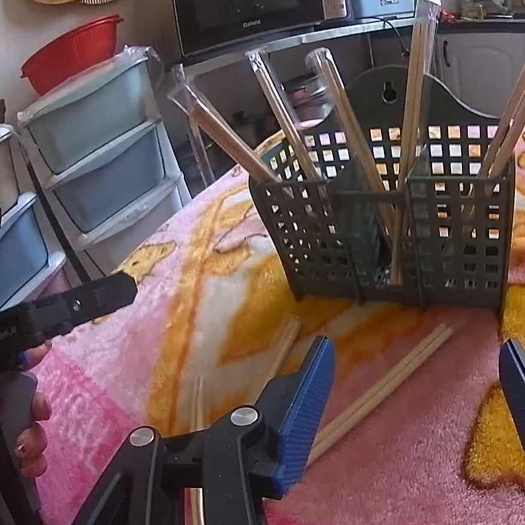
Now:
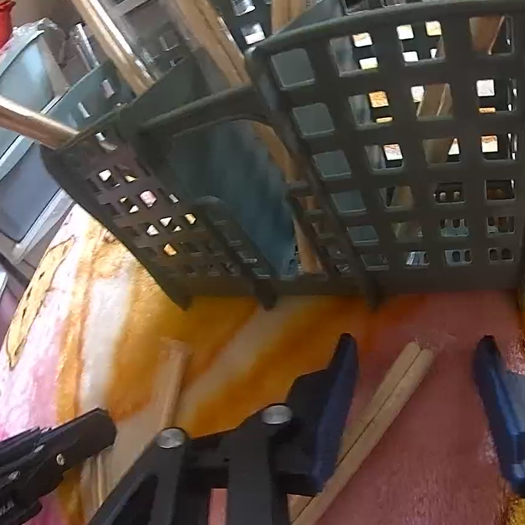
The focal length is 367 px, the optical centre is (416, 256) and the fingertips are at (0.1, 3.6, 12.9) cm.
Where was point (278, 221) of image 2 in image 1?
[373, 253]
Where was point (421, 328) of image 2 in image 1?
[447, 318]
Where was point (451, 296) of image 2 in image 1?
[464, 307]
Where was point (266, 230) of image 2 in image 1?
[369, 257]
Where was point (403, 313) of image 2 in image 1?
[438, 312]
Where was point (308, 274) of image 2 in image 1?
[392, 285]
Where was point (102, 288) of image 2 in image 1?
[217, 281]
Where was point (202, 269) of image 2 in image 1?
[325, 275]
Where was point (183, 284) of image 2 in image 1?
[302, 285]
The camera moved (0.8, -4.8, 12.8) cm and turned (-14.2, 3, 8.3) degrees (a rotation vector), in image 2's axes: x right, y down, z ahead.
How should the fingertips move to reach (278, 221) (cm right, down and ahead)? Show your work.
Same point in image 1: (373, 253)
Lens distortion: too large to triangulate
Depth ≈ 15.4 cm
Right of the camera ≈ -6.1 cm
Down from the camera ≈ -1.6 cm
Offset = (right, down, depth) - fingertips = (-6.1, -1.6, 15.4) - (0.1, 3.6, 12.9) = (-6.2, -5.2, 2.5) cm
Between the fingers? no
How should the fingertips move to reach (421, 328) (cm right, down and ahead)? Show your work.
Same point in image 1: (447, 318)
Lens distortion: small
Without the rotation = (447, 318) rotated by (14.2, -3, -8.3) degrees = (429, 223)
Parallax in y = 223 - 328 = -105 px
Pixels from centre = 223 - 256 = -33 px
Depth = (focal length · move down - pixels from centre · move ahead) / parallax = (367 · (-4.8) - (-33) · 12.8) / (-105) = (-1761.6 - (-422.4)) / (-105) = -1339.2 / (-105) = 12.8 cm
Right of the camera = (x - centre x) · depth / focal length = (421 - 416) · 12.8 / 367 = 0.2 cm
Down from the camera = (y - centre y) · depth / focal length = (328 - 256) · 12.8 / 367 = 2.5 cm
Offset = (right, down, depth) - fingertips = (0.2, 2.5, 12.8) - (0.1, 3.6, 12.9) = (0.1, -1.1, -0.1) cm
Between the fingers? maybe
